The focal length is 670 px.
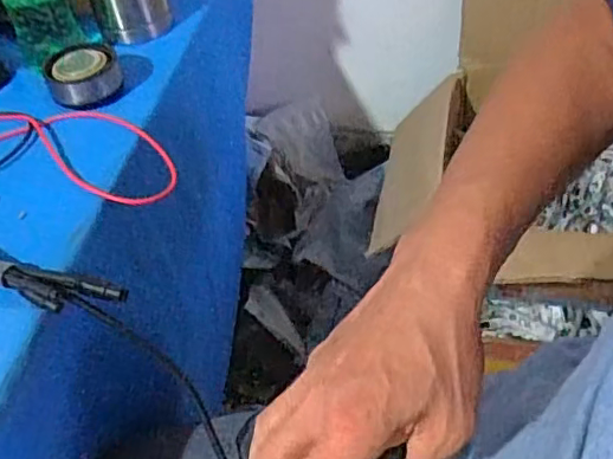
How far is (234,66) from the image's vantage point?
91.6 cm

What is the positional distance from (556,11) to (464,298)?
74.6 cm

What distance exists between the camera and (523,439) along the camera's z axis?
0.368m

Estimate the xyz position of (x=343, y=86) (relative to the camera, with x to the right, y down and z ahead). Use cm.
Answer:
(6.1, -23.3, 110.1)

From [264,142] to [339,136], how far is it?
145 millimetres

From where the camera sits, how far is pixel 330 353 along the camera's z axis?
33.6 cm

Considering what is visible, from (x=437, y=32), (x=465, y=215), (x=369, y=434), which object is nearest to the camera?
(x=369, y=434)

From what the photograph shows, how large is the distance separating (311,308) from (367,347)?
2.622ft

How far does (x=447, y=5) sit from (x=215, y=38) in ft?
1.217

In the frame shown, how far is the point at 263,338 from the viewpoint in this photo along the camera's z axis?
1.069 metres

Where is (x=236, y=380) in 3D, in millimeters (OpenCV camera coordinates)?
(-112, 241, 1076)

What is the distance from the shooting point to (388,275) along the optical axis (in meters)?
0.341

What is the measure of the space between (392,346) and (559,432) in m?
0.104

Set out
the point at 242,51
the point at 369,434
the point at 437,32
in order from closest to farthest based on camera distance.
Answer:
the point at 369,434 < the point at 242,51 < the point at 437,32

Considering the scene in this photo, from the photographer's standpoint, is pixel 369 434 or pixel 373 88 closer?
pixel 369 434

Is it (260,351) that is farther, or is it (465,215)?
(260,351)

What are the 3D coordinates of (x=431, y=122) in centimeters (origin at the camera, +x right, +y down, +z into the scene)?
(17.2, -14.7, 92.4)

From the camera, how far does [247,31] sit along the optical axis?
0.951 meters

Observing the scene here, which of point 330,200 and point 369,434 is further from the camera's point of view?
point 330,200

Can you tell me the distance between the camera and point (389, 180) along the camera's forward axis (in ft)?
3.019

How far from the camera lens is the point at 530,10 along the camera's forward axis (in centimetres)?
92.7

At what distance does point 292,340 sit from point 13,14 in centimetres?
65.6

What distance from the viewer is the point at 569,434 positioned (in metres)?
0.326
